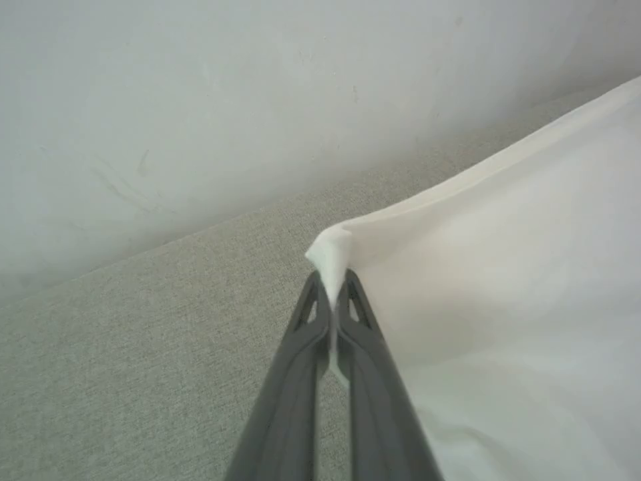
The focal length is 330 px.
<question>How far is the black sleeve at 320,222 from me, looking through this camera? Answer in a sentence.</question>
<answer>I don't see a black sleeve.</answer>
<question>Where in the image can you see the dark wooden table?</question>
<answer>There isn't a dark wooden table in this view.</answer>
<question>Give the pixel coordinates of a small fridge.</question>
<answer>This image doesn't seem to have a small fridge in it.</answer>
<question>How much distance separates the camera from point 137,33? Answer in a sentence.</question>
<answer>It's roughly 24.4 cm from the lens.</answer>
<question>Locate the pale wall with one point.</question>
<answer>186,100</answer>
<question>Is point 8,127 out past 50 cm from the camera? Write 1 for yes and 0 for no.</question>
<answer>0</answer>
